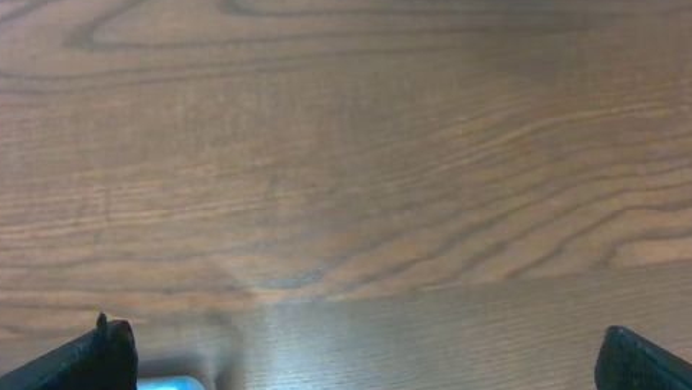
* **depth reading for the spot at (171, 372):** 36.8cm
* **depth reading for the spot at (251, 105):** 38.8cm
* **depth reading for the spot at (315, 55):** 38.8cm
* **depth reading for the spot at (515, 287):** 35.0cm
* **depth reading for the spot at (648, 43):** 36.3cm
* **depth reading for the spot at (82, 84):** 40.4cm
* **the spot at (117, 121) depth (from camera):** 39.7cm
